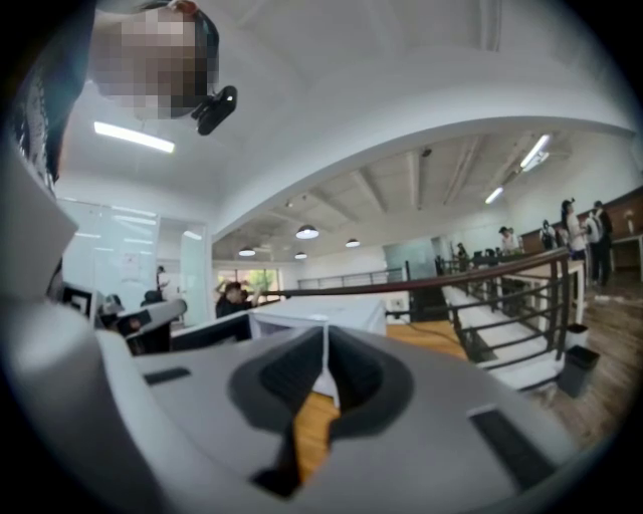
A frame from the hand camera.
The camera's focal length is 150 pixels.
### Camera distance of the microwave seen at column 322, row 316? I need it in metres.
0.37 metres

### i need the depth for point column 205, row 230
I need it in metres.
2.58 metres

### Give me the range from the camera to point column 377, row 179. I need it in metres.
3.74 metres

### How far from the microwave seen at column 322, row 316 is point column 412, row 287? I need it in metres.
0.84 metres

### Say the depth of point column 298, row 278. I need it in metres.
5.71 metres

